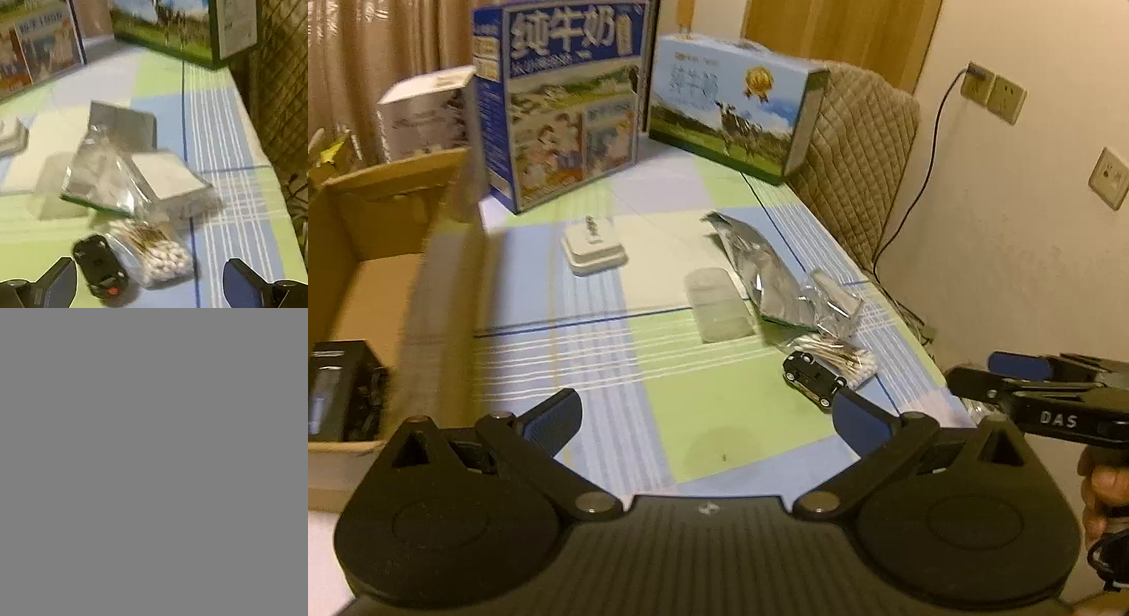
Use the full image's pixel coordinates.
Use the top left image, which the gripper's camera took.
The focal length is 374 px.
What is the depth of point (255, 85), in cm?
72.7
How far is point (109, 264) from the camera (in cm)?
29.9
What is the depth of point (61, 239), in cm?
35.7
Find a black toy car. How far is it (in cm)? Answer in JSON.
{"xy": [104, 273], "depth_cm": 29.4}
